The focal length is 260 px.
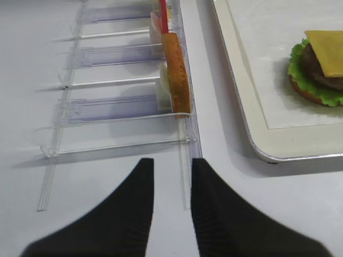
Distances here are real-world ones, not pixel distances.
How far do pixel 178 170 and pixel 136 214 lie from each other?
23.1cm

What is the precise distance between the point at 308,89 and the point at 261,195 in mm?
145

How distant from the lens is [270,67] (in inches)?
14.90

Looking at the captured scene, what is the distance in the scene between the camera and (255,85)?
14.22 inches

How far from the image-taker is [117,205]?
3.04 inches

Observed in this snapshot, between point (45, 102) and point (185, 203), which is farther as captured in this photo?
point (45, 102)

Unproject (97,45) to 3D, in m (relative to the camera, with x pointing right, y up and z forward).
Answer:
(-0.122, 0.115, 0.432)

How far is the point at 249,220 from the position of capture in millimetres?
69

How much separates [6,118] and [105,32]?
0.675 feet

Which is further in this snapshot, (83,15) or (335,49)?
(83,15)

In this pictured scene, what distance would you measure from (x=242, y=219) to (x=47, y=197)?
27.8cm

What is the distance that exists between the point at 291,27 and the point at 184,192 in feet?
1.041

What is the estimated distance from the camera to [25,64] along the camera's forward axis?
41.7 centimetres

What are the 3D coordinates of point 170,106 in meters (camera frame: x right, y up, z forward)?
(-0.002, 0.013, 0.331)

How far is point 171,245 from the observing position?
0.257 meters

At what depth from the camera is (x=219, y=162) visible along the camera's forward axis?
0.303 metres

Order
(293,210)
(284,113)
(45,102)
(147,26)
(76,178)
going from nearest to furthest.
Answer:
1. (293,210)
2. (76,178)
3. (284,113)
4. (45,102)
5. (147,26)

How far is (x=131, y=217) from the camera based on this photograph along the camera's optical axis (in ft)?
0.230

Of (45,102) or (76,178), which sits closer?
(76,178)

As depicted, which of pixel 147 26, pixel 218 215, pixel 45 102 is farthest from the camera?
pixel 147 26

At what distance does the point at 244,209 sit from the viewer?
2.98 inches

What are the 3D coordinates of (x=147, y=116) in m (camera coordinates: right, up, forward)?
(-0.033, 0.000, 0.345)

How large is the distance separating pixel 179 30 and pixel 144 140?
21.4 centimetres
